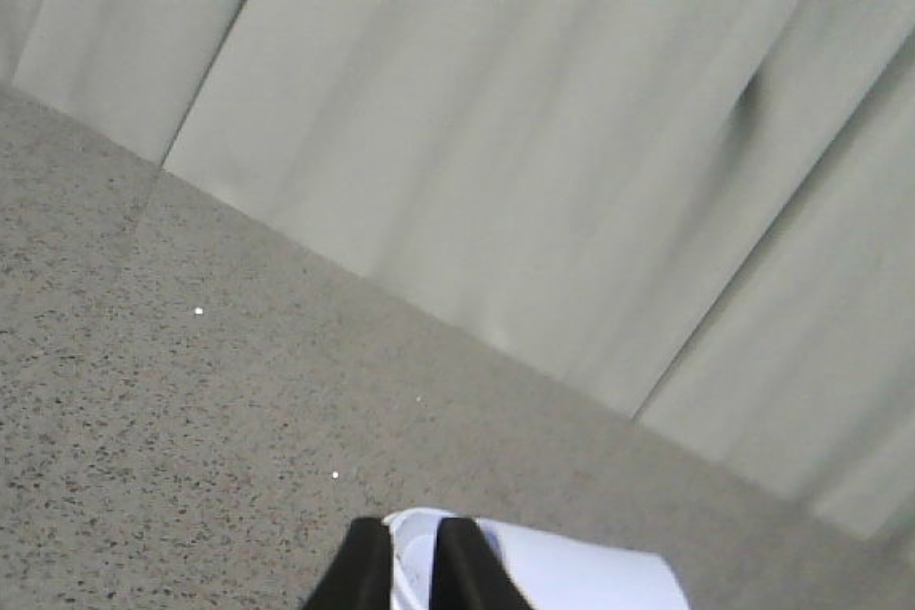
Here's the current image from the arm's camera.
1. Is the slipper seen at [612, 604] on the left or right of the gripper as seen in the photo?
right
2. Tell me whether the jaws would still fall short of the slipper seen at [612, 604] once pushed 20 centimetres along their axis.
no
